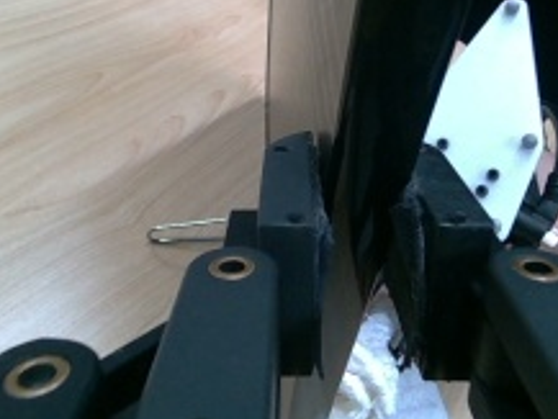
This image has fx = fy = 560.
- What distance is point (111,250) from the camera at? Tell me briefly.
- In this image, the depth of point (111,250) is roughly 0.320 meters.
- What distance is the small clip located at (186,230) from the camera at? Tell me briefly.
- In this image, the depth of the small clip located at (186,230) is roughly 0.346 meters.
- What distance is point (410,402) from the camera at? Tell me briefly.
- In this image, the depth of point (410,402) is roughly 0.305 meters.
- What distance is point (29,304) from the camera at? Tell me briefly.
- In this image, the depth of point (29,304) is roughly 0.286 meters.
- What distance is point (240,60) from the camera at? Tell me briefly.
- In this image, the depth of point (240,60) is roughly 0.467 meters.
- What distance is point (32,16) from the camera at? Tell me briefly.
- In this image, the depth of point (32,16) is roughly 0.409 meters.
